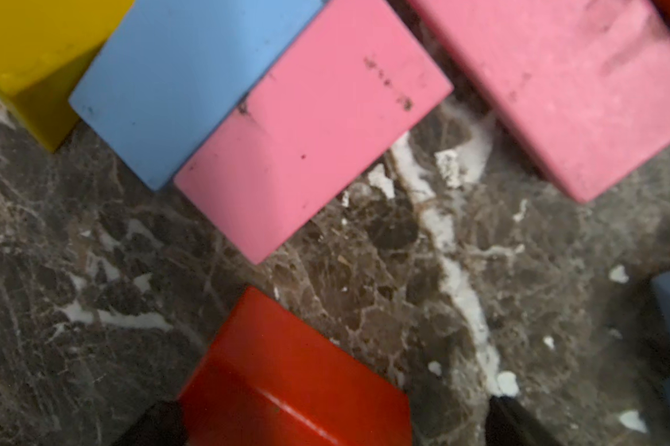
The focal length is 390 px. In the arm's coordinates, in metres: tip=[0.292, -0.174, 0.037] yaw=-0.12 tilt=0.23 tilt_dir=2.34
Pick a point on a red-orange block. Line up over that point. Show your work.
Red-orange block: at (293, 417)
Where the gripper would land: (327, 414)
Error right in the picture ~ -0.007 m
Error up in the picture ~ 0.004 m
Picture right, in the arm's axes = (cos(yaw), sin(yaw)) = (cos(-0.12), sin(-0.12)) = (0.993, -0.120)
Picture up, in the arm's axes = (-sin(yaw), cos(yaw)) = (0.120, 0.993)
Move = error right * picture right + error up * picture up = -0.007 * (0.993, -0.120) + 0.004 * (0.120, 0.993) = (-0.006, 0.005) m
Target = tip + move = (0.292, -0.174) + (-0.006, 0.005) = (0.286, -0.169) m
Distance to move = sqrt((-0.006)**2 + 0.005**2) = 0.008 m
Already lined up (within 0.02 m)? 0.008 < 0.02, so yes
